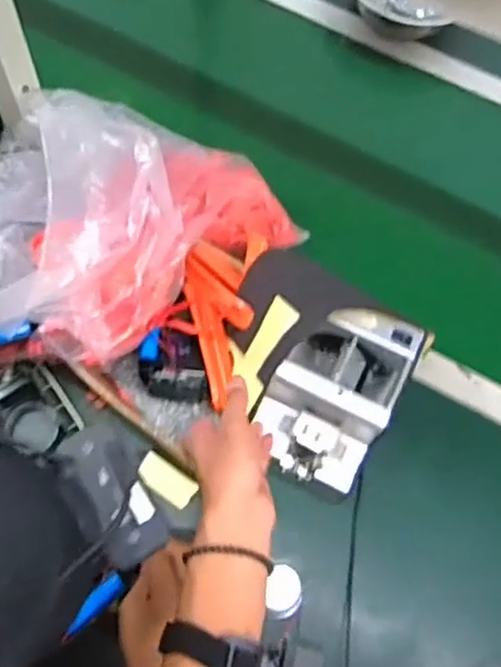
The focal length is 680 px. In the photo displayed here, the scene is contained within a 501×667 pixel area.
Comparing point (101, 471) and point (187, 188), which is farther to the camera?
point (187, 188)

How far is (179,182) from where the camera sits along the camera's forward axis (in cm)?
78.8

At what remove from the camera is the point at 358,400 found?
0.67 metres

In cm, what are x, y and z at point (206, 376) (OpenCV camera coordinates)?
(-4.9, 4.7, 75.0)

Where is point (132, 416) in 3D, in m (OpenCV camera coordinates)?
(-0.127, 0.089, 0.728)

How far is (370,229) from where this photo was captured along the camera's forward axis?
1.46 metres

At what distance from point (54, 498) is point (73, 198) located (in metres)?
0.34

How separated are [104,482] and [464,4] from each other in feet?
1.33

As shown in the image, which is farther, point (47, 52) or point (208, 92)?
point (208, 92)

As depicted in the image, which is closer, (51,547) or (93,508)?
(51,547)

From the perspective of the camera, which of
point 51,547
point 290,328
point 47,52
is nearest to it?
point 51,547

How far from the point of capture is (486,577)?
790 millimetres

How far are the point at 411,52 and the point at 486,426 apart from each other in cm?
58.8

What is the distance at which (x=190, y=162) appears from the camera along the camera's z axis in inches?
31.43

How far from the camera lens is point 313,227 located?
1514mm

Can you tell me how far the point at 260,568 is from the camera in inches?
19.36

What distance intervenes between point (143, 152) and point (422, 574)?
1.815 feet

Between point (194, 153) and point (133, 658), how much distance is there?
0.54 m

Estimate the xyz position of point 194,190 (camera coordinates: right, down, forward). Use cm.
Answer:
(-6.4, -16.3, 76.9)

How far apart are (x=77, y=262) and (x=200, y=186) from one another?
17.1 centimetres

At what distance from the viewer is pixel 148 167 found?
2.394 feet

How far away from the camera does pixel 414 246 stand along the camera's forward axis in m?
1.46

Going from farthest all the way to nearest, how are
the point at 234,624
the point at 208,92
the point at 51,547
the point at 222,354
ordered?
the point at 208,92
the point at 222,354
the point at 234,624
the point at 51,547
